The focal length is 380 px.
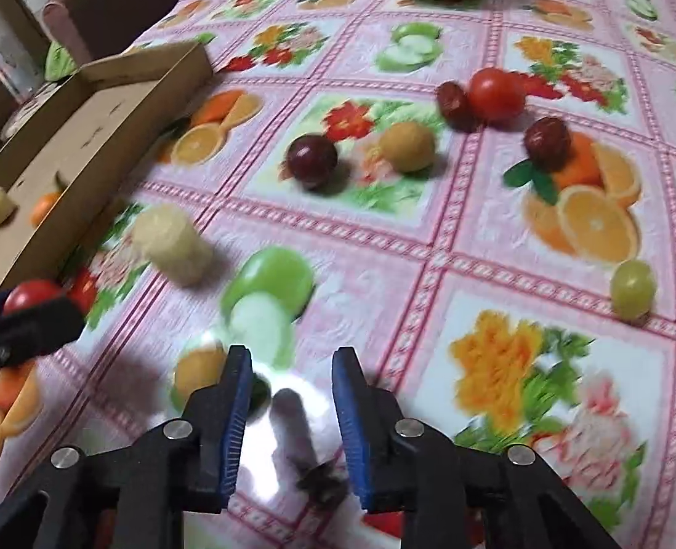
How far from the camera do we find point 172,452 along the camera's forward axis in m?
0.07

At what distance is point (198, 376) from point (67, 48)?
154.6 cm

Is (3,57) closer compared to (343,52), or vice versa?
(343,52)

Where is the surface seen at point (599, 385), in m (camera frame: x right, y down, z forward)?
(0.099, 0.042, 0.113)

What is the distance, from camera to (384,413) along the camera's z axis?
0.298 ft

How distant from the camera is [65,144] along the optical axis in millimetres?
287

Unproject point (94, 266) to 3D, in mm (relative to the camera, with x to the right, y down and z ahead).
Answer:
(-145, -4, 194)

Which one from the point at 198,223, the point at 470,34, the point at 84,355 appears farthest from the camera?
the point at 470,34

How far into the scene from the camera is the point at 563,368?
120mm

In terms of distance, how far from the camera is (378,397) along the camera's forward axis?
0.323 ft

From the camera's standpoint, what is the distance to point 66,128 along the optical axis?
0.31 m

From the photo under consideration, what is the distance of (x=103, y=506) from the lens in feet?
0.19

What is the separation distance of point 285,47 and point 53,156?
9.79 inches

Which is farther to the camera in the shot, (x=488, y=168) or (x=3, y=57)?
(x=3, y=57)

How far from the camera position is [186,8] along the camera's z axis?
0.44m

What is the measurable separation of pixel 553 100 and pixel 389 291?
0.559ft

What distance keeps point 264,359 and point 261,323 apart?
0.65 inches

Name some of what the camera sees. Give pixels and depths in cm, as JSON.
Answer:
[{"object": "small tan fruit", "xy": [198, 373], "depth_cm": 13.2}]
